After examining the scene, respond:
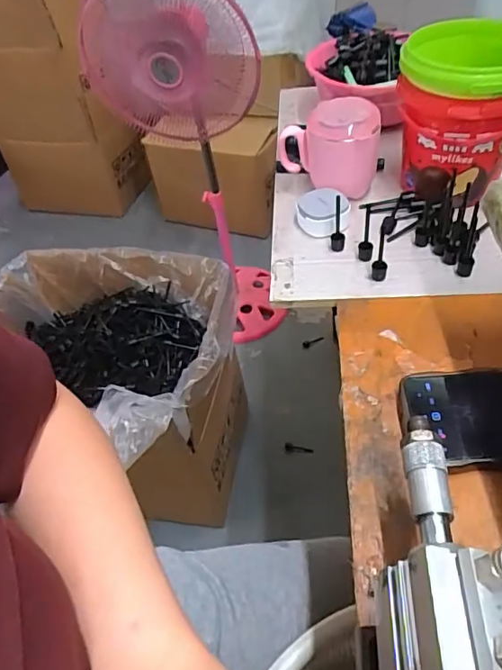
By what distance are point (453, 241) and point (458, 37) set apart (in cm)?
21.7

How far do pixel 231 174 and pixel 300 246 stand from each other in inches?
43.09

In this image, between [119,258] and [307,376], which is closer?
[119,258]

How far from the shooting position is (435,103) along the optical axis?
471mm

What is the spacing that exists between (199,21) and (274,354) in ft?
2.589

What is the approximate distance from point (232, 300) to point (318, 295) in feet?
1.371

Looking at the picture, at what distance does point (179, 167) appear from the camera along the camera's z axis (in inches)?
61.51

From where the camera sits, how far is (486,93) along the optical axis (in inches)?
17.80

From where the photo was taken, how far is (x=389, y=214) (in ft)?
1.836

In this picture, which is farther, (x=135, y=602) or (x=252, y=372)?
(x=252, y=372)

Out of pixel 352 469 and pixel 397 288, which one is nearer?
pixel 352 469

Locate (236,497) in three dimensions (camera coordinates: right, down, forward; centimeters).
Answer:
(-3.1, 35.2, 113.0)

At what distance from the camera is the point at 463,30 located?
1.679 feet

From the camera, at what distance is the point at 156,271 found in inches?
39.69

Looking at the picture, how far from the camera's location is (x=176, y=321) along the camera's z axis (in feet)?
3.227

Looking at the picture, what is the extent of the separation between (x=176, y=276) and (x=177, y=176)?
0.733 m

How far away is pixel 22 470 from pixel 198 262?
712 millimetres

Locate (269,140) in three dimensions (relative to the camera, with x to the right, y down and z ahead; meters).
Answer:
(0.056, -0.585, 1.517)

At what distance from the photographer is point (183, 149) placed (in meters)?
1.486

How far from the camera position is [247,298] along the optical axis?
57.60 inches

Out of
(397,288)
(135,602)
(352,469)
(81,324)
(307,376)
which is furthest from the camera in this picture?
(307,376)

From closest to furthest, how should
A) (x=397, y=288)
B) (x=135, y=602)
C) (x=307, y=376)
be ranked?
(x=135, y=602)
(x=397, y=288)
(x=307, y=376)

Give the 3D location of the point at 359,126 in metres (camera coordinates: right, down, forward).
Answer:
(0.113, -0.217, 0.521)
